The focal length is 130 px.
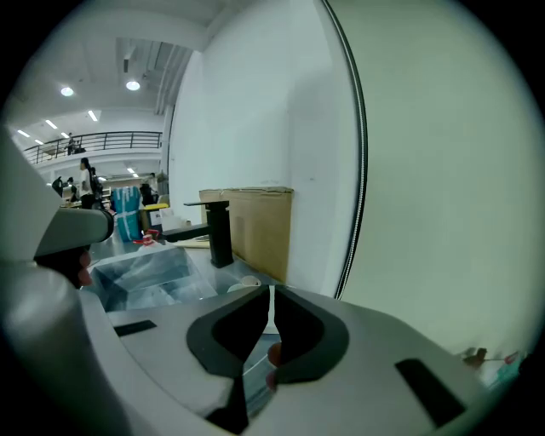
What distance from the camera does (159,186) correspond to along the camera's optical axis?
3.26m

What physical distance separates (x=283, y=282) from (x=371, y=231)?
303 mm

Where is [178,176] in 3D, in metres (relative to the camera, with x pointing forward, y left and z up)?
(1.152, 0.995, 0.451)

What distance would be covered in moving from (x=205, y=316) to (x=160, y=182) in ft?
16.14

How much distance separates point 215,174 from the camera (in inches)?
21.04

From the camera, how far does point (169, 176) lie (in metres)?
1.64

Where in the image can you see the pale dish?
(254, 375)

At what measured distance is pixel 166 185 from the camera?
11.098 feet

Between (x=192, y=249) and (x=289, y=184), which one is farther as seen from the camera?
(x=192, y=249)

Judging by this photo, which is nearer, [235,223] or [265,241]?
[265,241]

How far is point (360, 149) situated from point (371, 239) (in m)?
0.27

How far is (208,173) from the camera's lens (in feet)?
1.95

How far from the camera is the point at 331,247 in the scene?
219 millimetres

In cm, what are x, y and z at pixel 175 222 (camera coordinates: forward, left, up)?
(101.4, 87.9, -3.3)

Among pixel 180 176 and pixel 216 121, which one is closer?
pixel 216 121

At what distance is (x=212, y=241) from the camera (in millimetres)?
305

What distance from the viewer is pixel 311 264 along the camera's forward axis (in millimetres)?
247

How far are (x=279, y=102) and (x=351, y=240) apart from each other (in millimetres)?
451
